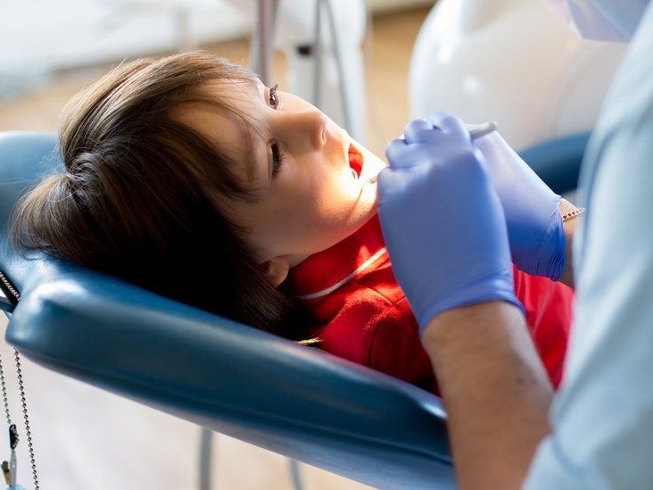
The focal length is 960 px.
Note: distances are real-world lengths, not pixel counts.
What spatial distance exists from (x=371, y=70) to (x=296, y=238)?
2604mm

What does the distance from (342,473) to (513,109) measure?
0.70 m

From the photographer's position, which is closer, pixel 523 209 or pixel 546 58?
pixel 523 209

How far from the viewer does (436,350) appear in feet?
2.67

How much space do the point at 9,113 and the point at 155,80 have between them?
242 cm

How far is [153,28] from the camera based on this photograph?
3.72 m

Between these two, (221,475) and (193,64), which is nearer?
(193,64)

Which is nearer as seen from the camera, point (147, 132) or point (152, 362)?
point (152, 362)

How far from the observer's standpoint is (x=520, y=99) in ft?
4.89

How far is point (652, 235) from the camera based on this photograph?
613 millimetres

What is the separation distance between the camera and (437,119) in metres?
0.97

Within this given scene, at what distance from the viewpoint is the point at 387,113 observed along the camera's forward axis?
3.21m

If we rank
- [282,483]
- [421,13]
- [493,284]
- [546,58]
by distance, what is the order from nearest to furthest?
[493,284]
[546,58]
[282,483]
[421,13]

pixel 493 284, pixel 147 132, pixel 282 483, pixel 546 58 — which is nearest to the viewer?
pixel 493 284

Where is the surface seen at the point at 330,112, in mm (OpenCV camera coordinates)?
(8, -281, 2030)

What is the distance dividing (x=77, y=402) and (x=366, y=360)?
1253 millimetres

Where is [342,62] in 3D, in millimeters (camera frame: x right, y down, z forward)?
(30, -354, 1856)

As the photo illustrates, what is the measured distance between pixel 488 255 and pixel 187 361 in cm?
28

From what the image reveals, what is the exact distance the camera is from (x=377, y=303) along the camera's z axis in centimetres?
106

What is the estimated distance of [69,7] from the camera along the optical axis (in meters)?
3.60

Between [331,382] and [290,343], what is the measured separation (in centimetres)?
6

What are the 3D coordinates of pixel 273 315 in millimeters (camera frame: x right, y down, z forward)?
(-61, 81, 1103)

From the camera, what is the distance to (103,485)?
6.20 ft
